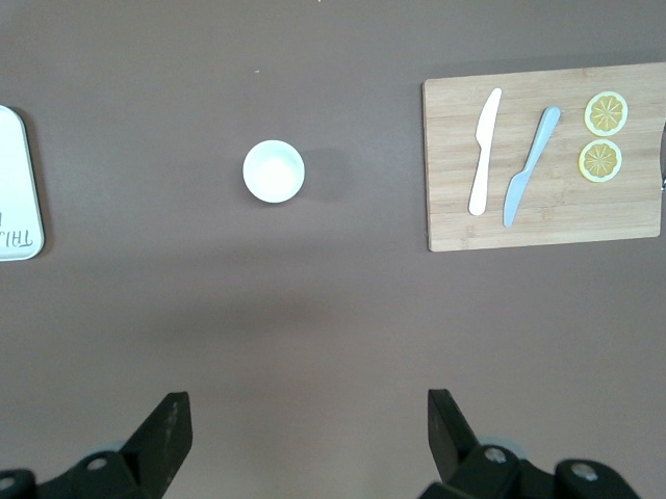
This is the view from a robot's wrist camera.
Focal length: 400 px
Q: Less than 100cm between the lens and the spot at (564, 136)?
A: yes
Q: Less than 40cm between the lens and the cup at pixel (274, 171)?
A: no
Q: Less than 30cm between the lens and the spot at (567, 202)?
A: no
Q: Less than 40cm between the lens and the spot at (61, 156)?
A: no
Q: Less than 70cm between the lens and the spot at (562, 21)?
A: yes
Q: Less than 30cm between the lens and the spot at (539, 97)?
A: no
